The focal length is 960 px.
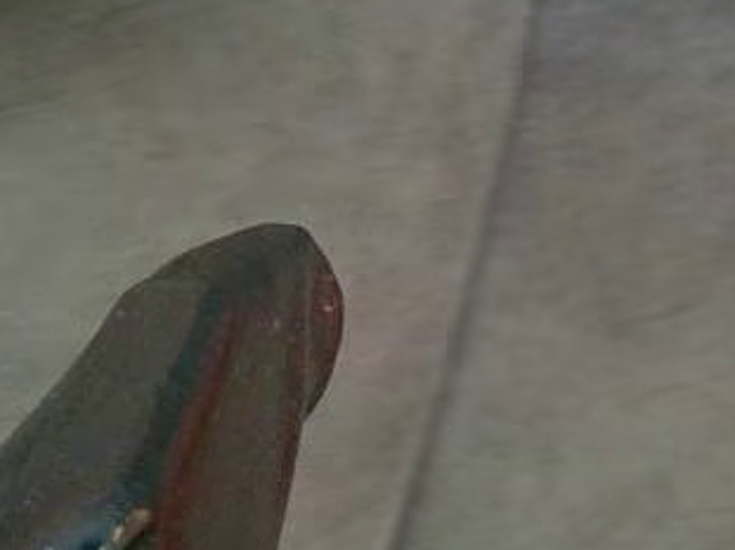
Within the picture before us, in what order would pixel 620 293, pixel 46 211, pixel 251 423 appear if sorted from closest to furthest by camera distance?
pixel 251 423
pixel 46 211
pixel 620 293

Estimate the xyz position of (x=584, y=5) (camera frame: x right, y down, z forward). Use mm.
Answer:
(84, -104, 354)

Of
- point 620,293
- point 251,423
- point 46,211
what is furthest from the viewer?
point 620,293

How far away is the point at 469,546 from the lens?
1.034ft

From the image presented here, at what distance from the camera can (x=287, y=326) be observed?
8.4 centimetres

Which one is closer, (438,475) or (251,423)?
(251,423)

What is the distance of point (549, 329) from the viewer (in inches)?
12.74

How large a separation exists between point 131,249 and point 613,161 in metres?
0.170

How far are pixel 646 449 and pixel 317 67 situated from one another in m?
0.171

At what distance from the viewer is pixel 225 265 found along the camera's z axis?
82mm

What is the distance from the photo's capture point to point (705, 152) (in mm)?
341

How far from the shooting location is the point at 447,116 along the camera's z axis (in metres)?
0.332

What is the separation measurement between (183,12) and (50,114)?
0.052 m

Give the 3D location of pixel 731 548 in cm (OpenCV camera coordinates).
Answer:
(12.4, 9.3, 31.8)

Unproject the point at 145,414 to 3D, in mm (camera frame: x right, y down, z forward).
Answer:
(-15, 9, 64)

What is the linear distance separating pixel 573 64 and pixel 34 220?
0.640ft

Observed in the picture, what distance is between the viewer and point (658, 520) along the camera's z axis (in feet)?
1.042

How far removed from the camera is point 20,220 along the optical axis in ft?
0.906

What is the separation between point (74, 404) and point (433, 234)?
0.261 m

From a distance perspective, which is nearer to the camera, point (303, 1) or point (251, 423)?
point (251, 423)

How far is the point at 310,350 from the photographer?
93 mm

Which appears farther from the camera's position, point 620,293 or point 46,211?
point 620,293
